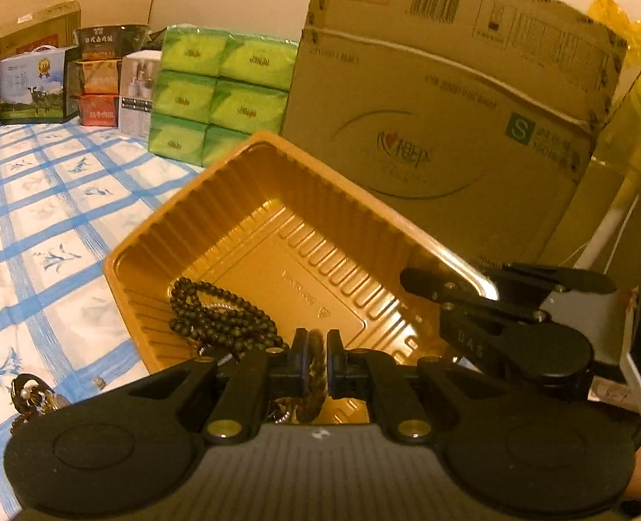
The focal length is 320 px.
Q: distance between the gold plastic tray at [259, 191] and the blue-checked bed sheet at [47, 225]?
30.0 centimetres.
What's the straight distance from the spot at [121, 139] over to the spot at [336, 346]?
65.2 centimetres.
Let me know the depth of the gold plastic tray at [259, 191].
32.5 centimetres.
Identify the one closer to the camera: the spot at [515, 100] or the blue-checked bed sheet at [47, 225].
The spot at [515, 100].
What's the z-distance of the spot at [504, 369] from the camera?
11.4 centimetres.
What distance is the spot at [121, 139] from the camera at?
53.7 centimetres.
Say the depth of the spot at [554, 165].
26.0 centimetres.
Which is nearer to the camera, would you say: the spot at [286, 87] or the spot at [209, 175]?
The spot at [209, 175].
